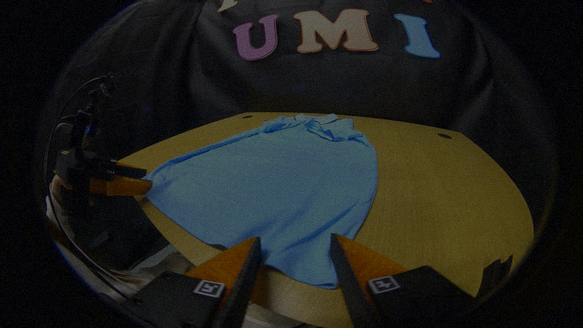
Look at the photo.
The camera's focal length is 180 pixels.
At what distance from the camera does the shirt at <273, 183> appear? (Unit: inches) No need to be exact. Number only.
10
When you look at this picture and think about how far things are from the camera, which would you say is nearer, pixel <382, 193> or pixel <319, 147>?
pixel <382, 193>
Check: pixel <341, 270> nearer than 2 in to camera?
no
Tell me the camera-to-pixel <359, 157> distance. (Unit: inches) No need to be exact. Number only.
13
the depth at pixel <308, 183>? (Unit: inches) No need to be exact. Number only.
10
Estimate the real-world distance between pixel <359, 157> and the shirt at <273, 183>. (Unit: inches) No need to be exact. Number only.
7
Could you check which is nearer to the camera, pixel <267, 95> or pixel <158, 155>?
pixel <158, 155>
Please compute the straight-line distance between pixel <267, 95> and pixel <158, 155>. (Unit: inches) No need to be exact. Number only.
24
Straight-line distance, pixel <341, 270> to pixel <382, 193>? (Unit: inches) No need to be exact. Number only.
6
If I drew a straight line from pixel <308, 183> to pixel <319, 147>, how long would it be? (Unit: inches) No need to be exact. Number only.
6
